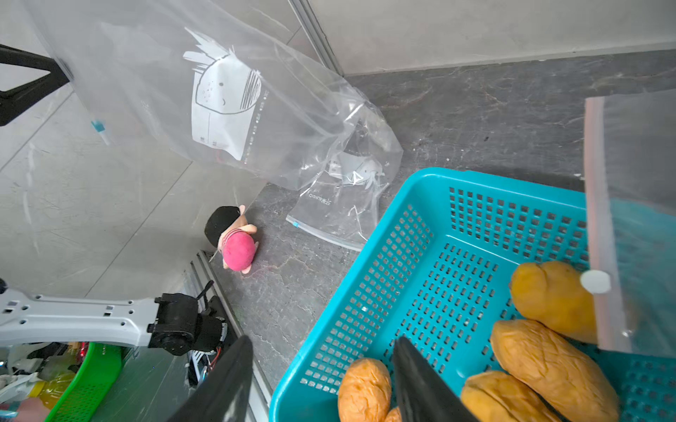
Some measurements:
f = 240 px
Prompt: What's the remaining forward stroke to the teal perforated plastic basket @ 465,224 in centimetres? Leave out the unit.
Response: 21.4

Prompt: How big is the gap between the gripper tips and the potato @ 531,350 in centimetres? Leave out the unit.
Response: 22.3

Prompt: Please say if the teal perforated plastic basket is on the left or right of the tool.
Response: right

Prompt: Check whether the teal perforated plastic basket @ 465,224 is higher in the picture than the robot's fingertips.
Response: yes

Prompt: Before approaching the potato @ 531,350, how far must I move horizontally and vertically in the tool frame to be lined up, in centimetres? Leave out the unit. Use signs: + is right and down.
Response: [18.1, 10.8]

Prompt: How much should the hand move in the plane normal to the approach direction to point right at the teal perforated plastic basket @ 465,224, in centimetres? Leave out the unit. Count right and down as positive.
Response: [18.5, 6.8]

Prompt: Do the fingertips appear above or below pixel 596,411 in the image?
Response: above

